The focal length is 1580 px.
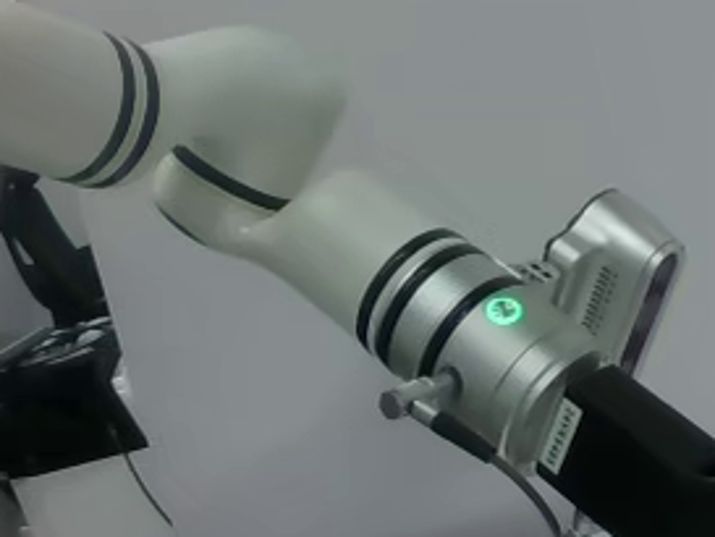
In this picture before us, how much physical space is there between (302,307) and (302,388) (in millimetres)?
45

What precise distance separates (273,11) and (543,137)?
16.2cm

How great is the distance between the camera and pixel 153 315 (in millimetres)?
872

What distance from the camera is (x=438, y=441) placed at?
0.885 m

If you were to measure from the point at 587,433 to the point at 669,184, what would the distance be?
34.8 centimetres

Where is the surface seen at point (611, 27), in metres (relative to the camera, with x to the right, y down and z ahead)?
(0.139, -0.132, 0.865)

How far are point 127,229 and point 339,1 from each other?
0.553ft

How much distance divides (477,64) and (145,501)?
3.659 feet

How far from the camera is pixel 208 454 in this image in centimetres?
88.0

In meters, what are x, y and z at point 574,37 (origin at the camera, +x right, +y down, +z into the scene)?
(0.119, -0.127, 0.864)

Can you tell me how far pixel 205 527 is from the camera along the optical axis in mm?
884

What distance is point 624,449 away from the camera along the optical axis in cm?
55.1

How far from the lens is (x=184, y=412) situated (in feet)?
2.881

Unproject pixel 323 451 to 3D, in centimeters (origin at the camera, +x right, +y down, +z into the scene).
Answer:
(-1.9, 10.2, 88.2)

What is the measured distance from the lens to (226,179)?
2.149 ft

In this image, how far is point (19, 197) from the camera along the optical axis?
14.361 feet

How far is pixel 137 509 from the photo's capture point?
1863 millimetres

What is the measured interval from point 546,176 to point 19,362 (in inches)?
45.87
